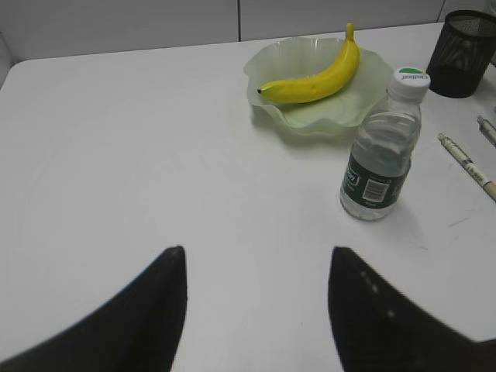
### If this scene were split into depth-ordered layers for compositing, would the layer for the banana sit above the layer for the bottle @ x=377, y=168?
no

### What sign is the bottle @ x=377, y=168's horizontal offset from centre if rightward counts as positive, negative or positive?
positive

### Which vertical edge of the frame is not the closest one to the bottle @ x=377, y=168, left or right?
left

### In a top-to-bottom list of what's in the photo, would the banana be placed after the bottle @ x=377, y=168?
no

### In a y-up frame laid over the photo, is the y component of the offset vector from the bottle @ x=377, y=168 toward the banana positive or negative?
positive

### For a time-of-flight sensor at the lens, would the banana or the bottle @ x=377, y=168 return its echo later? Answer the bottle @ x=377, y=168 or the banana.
the banana

